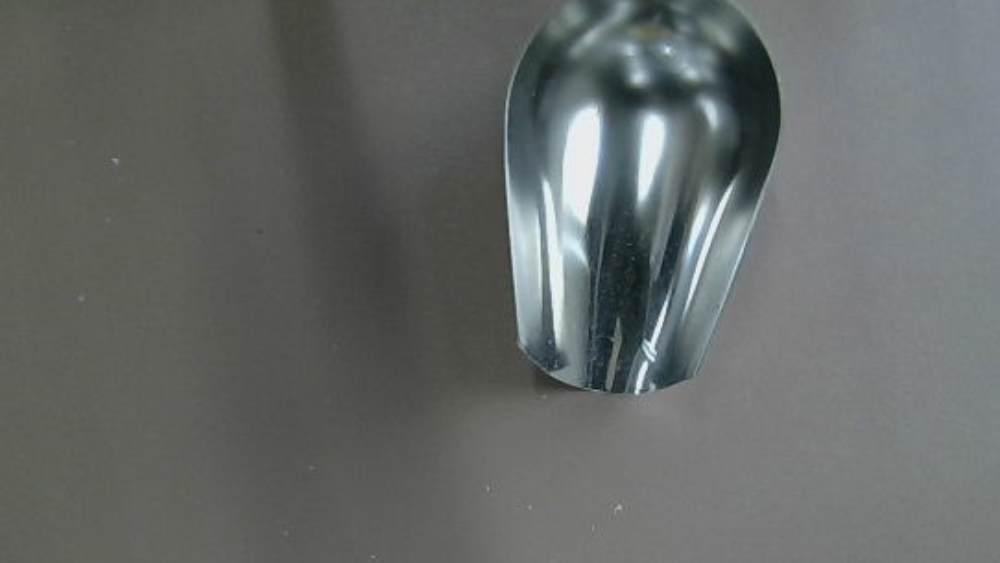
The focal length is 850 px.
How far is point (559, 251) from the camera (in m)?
0.317
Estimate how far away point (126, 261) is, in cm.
34.6
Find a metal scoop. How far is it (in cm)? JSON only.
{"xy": [641, 133], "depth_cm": 31.3}
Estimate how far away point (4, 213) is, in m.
0.347
